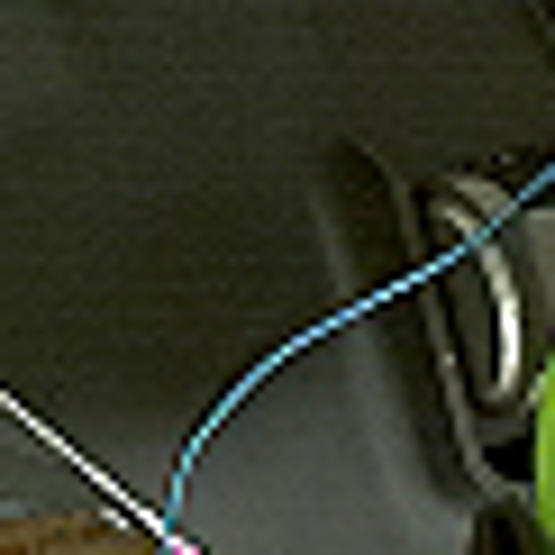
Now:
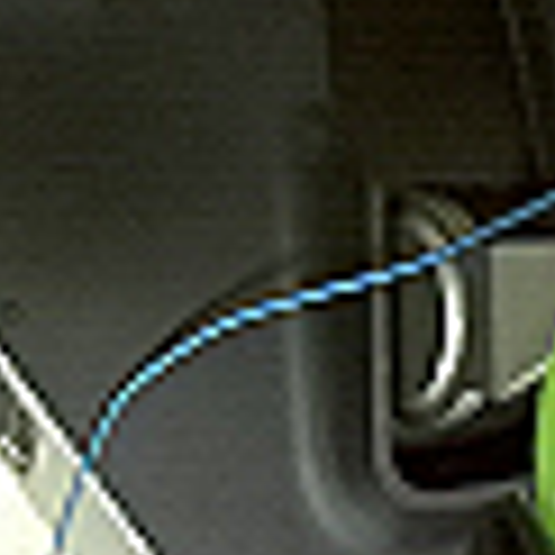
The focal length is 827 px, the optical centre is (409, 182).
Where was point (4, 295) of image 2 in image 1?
[54, 380]
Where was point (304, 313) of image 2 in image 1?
[357, 326]
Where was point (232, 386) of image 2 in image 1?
[300, 417]
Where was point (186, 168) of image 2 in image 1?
[202, 208]
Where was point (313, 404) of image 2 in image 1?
[389, 417]
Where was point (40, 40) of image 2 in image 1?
[28, 119]
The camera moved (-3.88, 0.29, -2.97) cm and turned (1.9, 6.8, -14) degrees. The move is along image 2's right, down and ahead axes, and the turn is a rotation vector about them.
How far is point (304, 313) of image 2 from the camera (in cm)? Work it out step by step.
Match in image 1: (357, 326)
Lens distortion: small
Without the rotation = (357, 326) rotated by (-1.9, -6.8, 14) degrees = (220, 327)
Parallax in x = 220 - 304 = -84 px
Pixels from centre = 220 - 409 = -189 px
Depth = (focal length × move right - pixels from centre × move ahead) / parallax = (827 × (-3.88) - (-189) × (-2.97)) / (-84) = (-3208.76 - 561.33) / (-84) = -3770.09 / (-84) = 44.9 cm
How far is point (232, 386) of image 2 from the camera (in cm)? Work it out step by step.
Match in image 1: (300, 417)
Lens distortion: small
Without the rotation = (300, 417) rotated by (-1.9, -6.8, 14) degrees = (138, 407)
Parallax in x = 138 - 232 = -94 px
Pixels from centre = 138 - 409 = -271 px
Depth = (focal length × move right - pixels from centre × move ahead) / parallax = (827 × (-3.88) - (-271) × (-2.97)) / (-94) = (-3208.76 - 804.87) / (-94) = -4013.63 / (-94) = 42.7 cm
